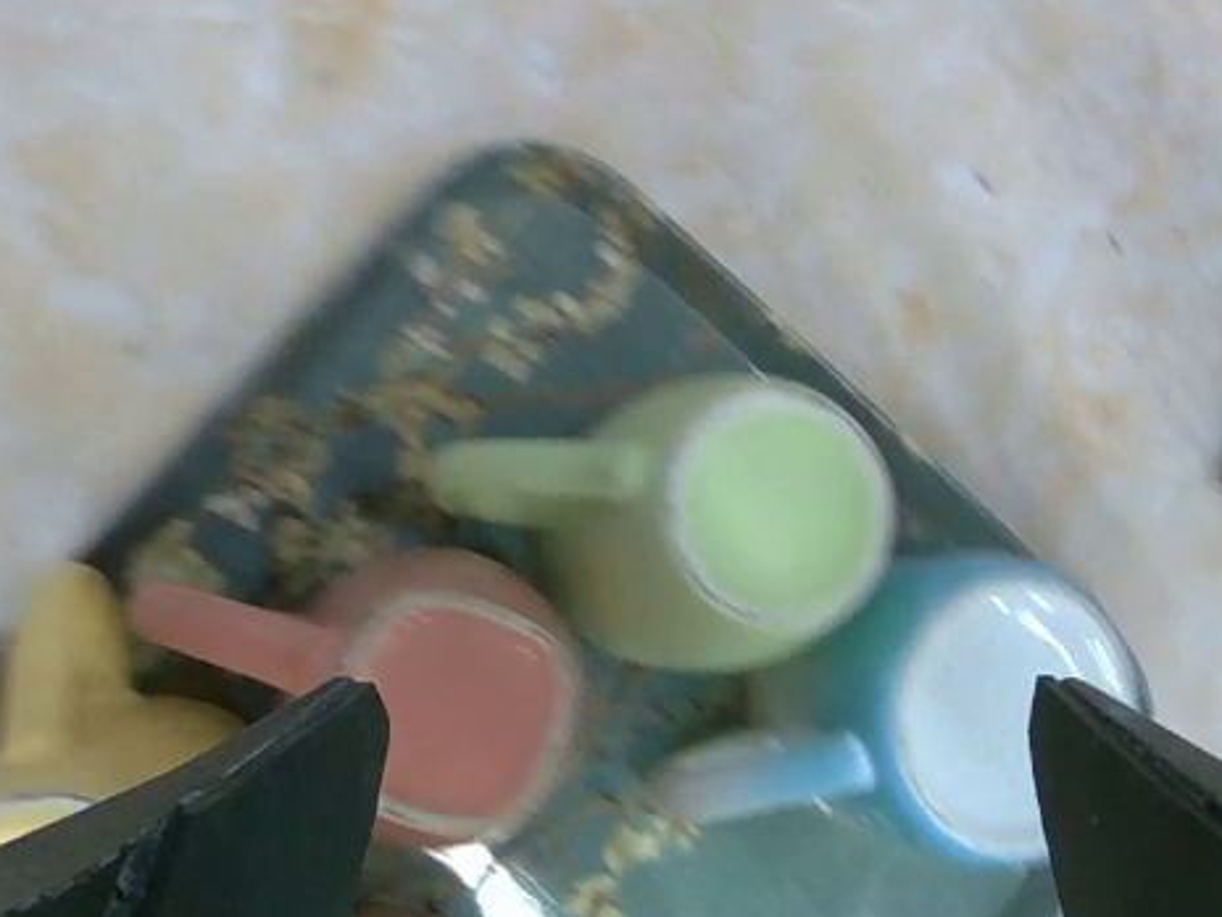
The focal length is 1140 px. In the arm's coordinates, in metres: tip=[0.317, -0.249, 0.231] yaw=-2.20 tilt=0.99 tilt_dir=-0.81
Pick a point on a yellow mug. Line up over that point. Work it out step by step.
Yellow mug: pixel (56, 720)
Spot straight below the gripper: (578, 695)
Error right in the image ~ -0.107 m
Error up in the image ~ -0.005 m
Image right, in the arm's axes = (cos(yaw), sin(yaw)) = (cos(-2.20), sin(-2.20)) = (-0.589, -0.808)
Image up, in the arm's axes = (-sin(yaw), cos(yaw)) = (0.808, -0.589)
Move = error right * image right + error up * image up = -0.107 * (-0.589, -0.808) + (-0.005) * (0.808, -0.589) = (0.059, 0.089) m
Target = tip + move = (0.317, -0.249) + (0.059, 0.089) = (0.376, -0.160) m
Distance to move = sqrt(0.059**2 + 0.089**2) = 0.107 m
Lined up before moving (within 0.02 m)? 0.107 >= 0.02, so no
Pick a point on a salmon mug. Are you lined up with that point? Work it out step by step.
Salmon mug: pixel (454, 683)
Spot straight below the gripper: (578, 695)
Error right in the image ~ -0.027 m
Error up in the image ~ 0.003 m
Image right, in the arm's axes = (cos(yaw), sin(yaw)) = (cos(-2.20), sin(-2.20)) = (-0.589, -0.808)
Image up, in the arm's axes = (-sin(yaw), cos(yaw)) = (0.808, -0.589)
Move = error right * image right + error up * image up = -0.027 * (-0.589, -0.808) + 0.003 * (0.808, -0.589) = (0.018, 0.020) m
Target = tip + move = (0.317, -0.249) + (0.018, 0.020) = (0.335, -0.229) m
Distance to move = sqrt(0.018**2 + 0.020**2) = 0.027 m
Lined up (within 0.02 m)? 0.027 >= 0.02, so no
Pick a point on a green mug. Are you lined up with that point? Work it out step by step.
Green mug: pixel (730, 523)
Spot straight below the gripper: (578, 695)
Error right in the image ~ 0.035 m
Error up in the image ~ 0.039 m
Image right, in the arm's axes = (cos(yaw), sin(yaw)) = (cos(-2.20), sin(-2.20)) = (-0.589, -0.808)
Image up, in the arm's axes = (-sin(yaw), cos(yaw)) = (0.808, -0.589)
Move = error right * image right + error up * image up = 0.035 * (-0.589, -0.808) + 0.039 * (0.808, -0.589) = (0.011, -0.051) m
Target = tip + move = (0.317, -0.249) + (0.011, -0.051) = (0.328, -0.300) m
Distance to move = sqrt(0.011**2 + (-0.051)**2) = 0.052 m
Lined up (within 0.02 m)? 0.052 >= 0.02, so no
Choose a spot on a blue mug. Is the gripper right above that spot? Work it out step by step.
Blue mug: pixel (952, 699)
Spot straight below the gripper: (578, 695)
Error right in the image ~ 0.098 m
Error up in the image ~ -0.002 m
Image right, in the arm's axes = (cos(yaw), sin(yaw)) = (cos(-2.20), sin(-2.20)) = (-0.589, -0.808)
Image up, in the arm's axes = (-sin(yaw), cos(yaw)) = (0.808, -0.589)
Move = error right * image right + error up * image up = 0.098 * (-0.589, -0.808) + (-0.002) * (0.808, -0.589) = (-0.059, -0.078) m
Target = tip + move = (0.317, -0.249) + (-0.059, -0.078) = (0.258, -0.327) m
Distance to move = sqrt((-0.059)**2 + (-0.078)**2) = 0.098 m
Lined up (within 0.02 m)? 0.098 >= 0.02, so no
